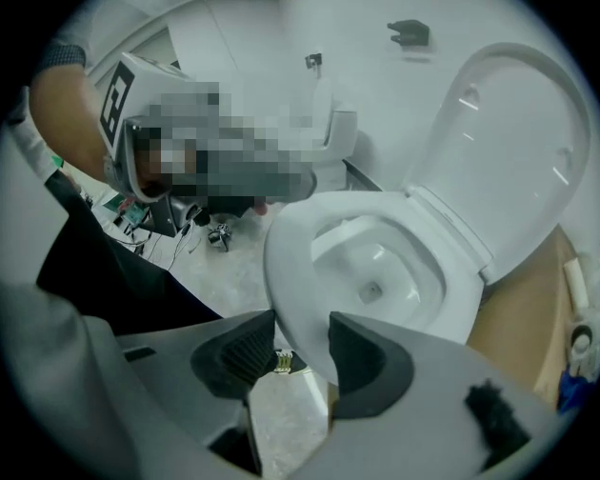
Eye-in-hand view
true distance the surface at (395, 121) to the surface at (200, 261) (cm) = 152.1
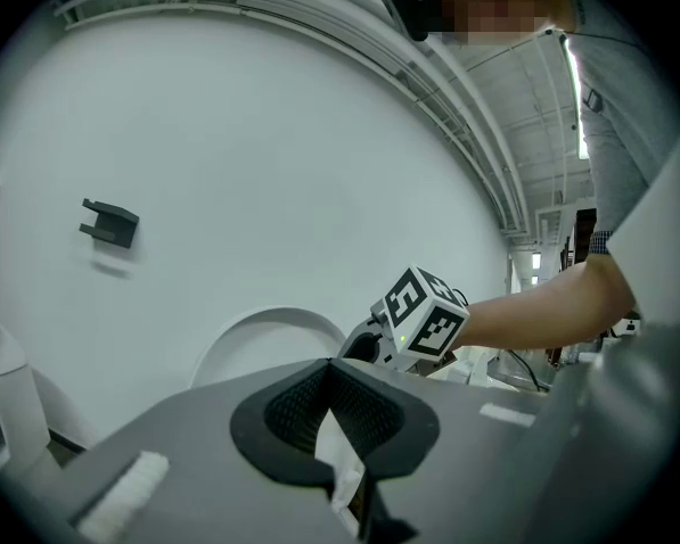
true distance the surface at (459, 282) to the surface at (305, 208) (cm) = 127.0
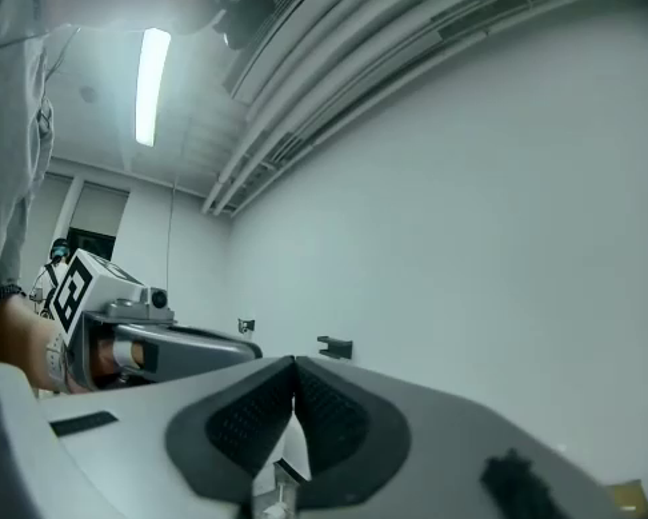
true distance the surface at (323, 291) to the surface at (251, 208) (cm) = 160.5
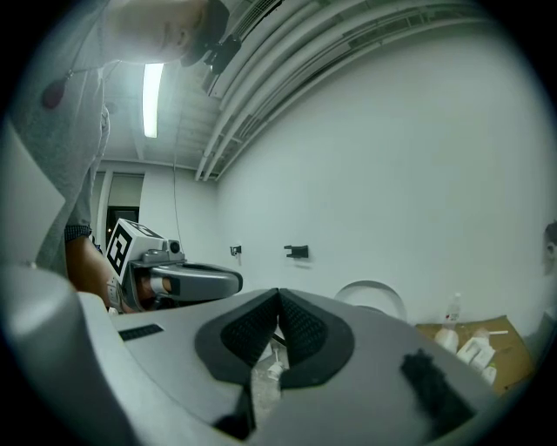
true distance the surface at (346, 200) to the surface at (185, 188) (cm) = 274.7
